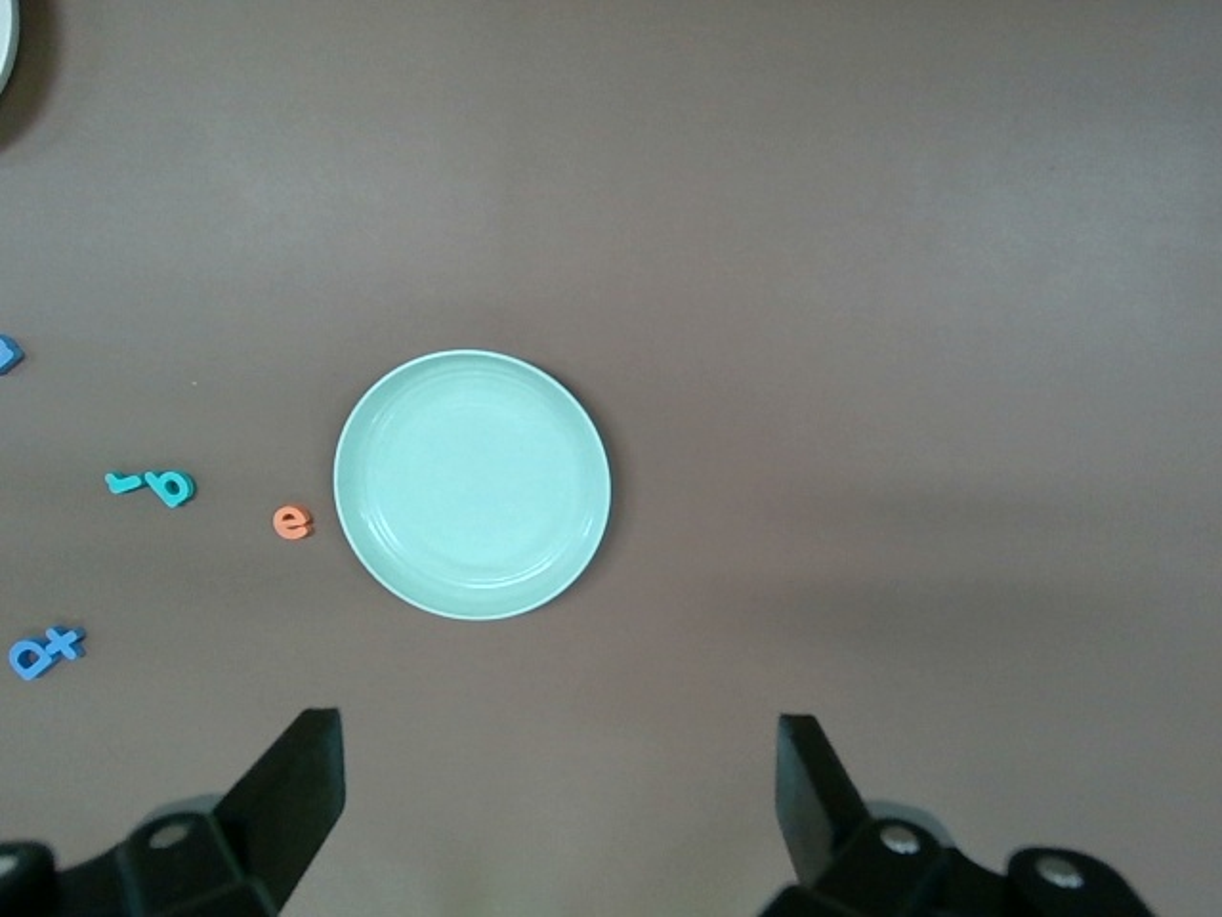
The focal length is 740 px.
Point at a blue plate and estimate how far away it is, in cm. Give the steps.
Location: (472, 476)
Edges: (373, 386), (570, 583)
Size in the image = √((570 − 373)² + (583 − 386)²) = 279 px
Actual size ≈ 19.8 cm
Depth = focal length × actual size ÷ size in the image = 740 × 19.8 ÷ 279 = 52.5 cm
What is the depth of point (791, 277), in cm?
51.4
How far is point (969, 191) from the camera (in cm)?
49.9
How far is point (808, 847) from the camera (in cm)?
12.5
